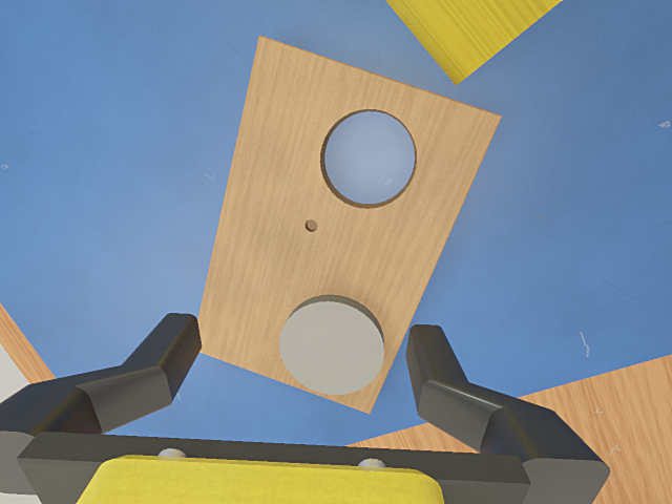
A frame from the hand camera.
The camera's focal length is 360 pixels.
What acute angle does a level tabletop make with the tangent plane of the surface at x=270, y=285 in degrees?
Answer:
0
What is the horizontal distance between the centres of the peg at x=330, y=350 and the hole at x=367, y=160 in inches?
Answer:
3
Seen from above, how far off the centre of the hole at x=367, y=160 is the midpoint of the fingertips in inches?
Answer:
2
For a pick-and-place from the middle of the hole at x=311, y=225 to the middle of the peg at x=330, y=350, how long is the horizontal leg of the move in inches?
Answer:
2
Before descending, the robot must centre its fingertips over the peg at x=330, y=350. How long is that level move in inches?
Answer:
1
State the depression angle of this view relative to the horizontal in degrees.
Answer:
71
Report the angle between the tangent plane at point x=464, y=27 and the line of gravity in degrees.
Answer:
0
